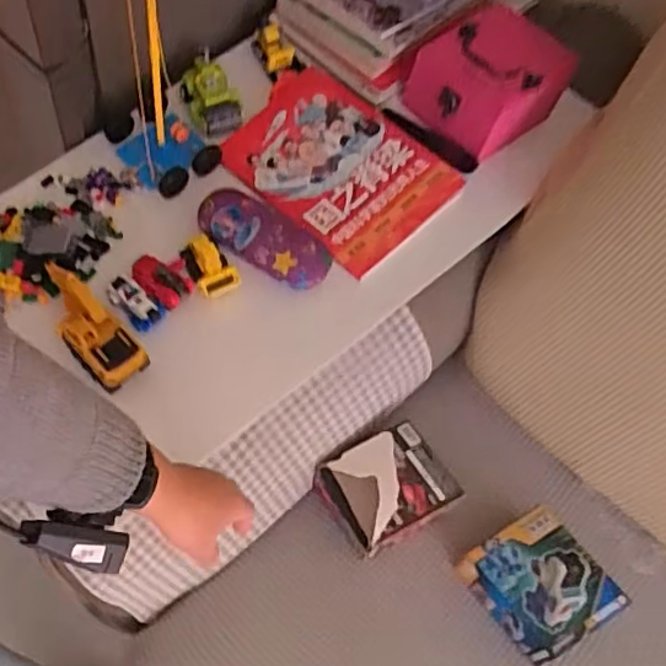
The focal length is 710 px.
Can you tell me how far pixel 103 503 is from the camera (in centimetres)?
42.8

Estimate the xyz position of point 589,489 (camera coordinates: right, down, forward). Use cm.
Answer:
(29.2, 19.4, 95.8)

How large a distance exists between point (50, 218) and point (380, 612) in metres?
0.632

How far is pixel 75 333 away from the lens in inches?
25.30

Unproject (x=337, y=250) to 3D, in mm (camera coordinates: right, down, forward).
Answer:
(-6, -87, 794)

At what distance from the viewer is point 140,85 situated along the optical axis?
0.779m

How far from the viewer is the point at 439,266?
805 millimetres

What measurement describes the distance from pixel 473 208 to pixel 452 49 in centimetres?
18.2

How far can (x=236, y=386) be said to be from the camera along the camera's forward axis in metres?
0.749

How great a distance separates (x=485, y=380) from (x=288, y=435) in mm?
306

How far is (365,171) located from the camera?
833 millimetres

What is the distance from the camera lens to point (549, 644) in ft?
2.626

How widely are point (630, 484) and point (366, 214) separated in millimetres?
461

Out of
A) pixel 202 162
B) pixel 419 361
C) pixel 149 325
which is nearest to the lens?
pixel 149 325

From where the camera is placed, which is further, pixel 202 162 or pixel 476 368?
pixel 476 368

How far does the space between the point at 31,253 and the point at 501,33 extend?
56.0 cm

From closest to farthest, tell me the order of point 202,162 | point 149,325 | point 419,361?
point 149,325 → point 202,162 → point 419,361

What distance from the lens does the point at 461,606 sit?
3.080 ft

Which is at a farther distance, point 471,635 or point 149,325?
point 471,635

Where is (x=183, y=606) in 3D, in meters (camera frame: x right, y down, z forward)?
(-0.188, 0.339, 0.847)

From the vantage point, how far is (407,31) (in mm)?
843

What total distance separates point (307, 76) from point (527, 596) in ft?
2.111

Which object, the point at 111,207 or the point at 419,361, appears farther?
the point at 419,361
